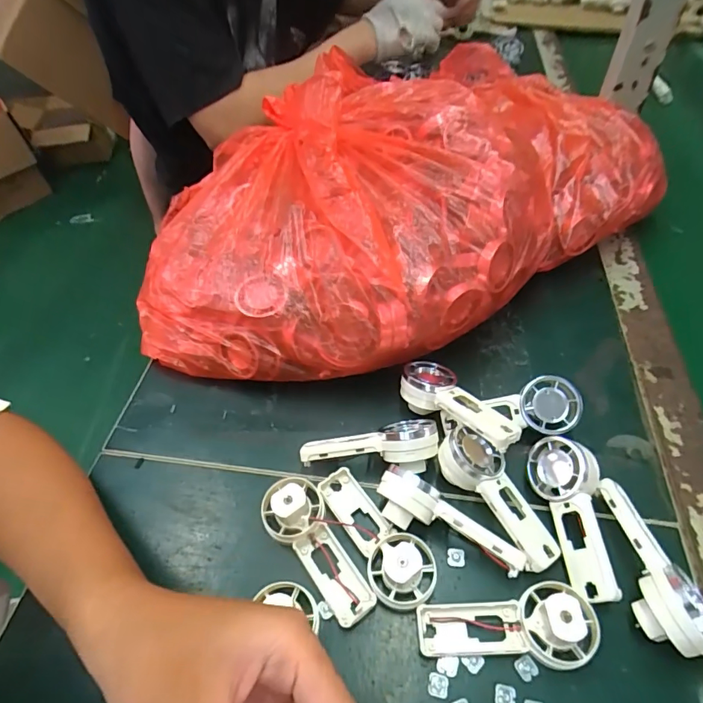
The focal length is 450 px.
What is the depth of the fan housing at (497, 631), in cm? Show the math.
Edge pixels: (417, 625), (600, 625)
Real span ≈ 9.9 cm
Span in pixels = 600 - 417 = 183 px
Distance from the camera = focal length × real span / span in pixels = 450 × 9.9 / 183 = 24.3 cm
